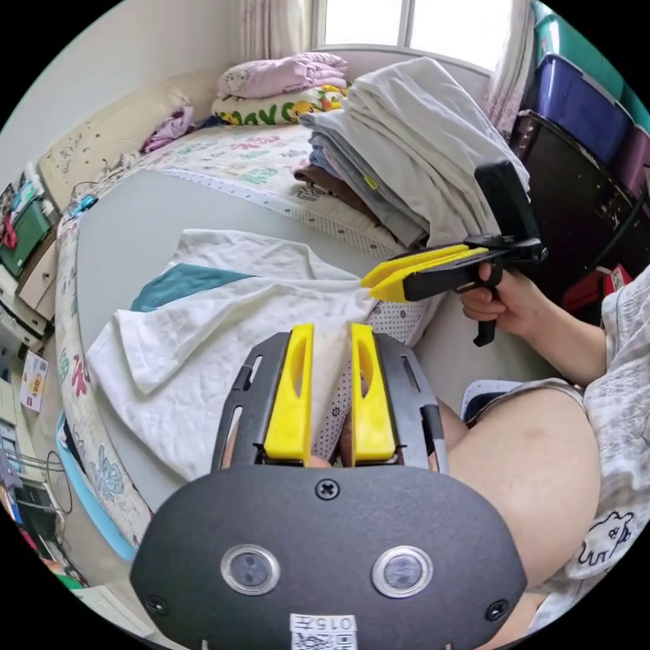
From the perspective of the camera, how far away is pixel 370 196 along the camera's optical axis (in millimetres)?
354

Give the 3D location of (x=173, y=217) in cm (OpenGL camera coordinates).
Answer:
(-37.3, 25.8, -40.9)

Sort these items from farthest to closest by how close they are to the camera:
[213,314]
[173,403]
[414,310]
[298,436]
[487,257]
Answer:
[414,310] > [213,314] > [173,403] > [487,257] > [298,436]

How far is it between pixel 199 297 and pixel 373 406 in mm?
279

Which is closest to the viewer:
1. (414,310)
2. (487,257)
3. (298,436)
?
(298,436)

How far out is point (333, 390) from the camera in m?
0.228

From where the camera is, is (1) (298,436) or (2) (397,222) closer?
(1) (298,436)

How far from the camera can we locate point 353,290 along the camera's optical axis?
27.4 centimetres

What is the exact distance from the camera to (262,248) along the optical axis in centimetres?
30.5

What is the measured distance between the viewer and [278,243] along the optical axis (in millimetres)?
308

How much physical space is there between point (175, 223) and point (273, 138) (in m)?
0.665

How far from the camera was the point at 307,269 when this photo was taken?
11.33 inches

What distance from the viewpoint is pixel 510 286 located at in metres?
0.147

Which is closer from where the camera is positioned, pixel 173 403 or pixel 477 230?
pixel 173 403

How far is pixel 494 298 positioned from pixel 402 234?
217mm

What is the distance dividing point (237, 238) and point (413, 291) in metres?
0.294

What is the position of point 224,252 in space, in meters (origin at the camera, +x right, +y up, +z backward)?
(-0.157, 0.111, -0.302)

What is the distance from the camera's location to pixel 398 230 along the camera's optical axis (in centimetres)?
34.2

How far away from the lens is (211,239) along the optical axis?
0.316 meters

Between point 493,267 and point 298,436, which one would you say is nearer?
point 298,436

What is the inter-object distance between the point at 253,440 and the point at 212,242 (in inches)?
13.53

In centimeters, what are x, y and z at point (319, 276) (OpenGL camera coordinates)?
(-0.8, 6.4, -28.0)

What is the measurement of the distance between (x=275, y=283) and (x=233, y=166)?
1.917ft
